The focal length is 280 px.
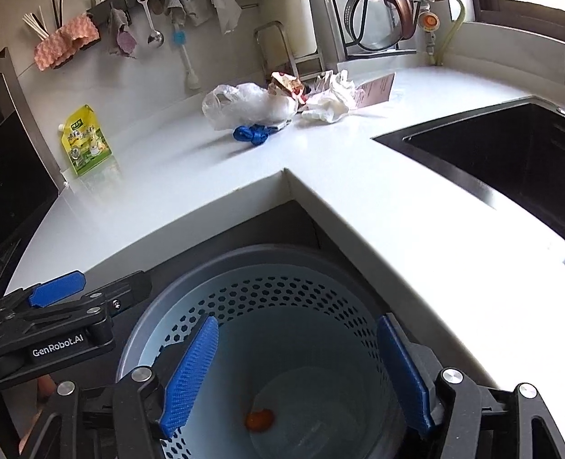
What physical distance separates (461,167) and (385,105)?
136mm

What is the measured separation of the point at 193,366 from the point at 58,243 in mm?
395

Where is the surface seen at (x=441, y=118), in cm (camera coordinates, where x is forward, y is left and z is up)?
(28.4, -19.2, 14.1)

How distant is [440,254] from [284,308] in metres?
0.226

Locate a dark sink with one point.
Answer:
[545,162]

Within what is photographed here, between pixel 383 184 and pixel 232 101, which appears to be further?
pixel 232 101

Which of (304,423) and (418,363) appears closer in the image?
(418,363)

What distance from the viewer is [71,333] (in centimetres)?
9.4

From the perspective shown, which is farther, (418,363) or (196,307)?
(196,307)

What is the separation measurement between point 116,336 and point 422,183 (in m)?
0.370

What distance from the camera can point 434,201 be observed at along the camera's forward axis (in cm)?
17.4

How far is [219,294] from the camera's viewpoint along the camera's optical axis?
30.8 centimetres

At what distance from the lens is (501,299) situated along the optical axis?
10.6 cm

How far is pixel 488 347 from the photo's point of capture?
0.300 ft

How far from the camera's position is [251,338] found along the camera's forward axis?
359 mm

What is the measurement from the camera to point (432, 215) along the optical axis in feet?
0.539

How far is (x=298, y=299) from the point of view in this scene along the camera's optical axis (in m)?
0.314

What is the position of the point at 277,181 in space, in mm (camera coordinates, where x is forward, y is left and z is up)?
(268, 5, 47)
